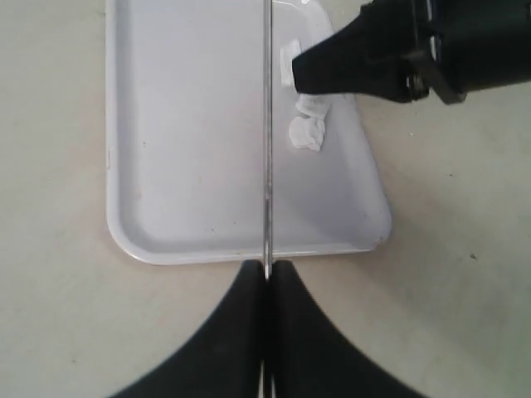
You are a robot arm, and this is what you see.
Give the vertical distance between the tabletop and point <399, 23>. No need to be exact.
Approximately 143 millimeters

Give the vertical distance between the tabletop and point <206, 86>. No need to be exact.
Approximately 0 millimeters

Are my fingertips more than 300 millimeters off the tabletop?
Nope

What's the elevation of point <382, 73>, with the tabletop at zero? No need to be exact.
Approximately 110 millimeters

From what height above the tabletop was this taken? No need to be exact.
Approximately 241 millimeters

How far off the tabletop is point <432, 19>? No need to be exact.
Approximately 150 millimeters

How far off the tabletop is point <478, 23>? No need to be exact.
Approximately 158 millimeters

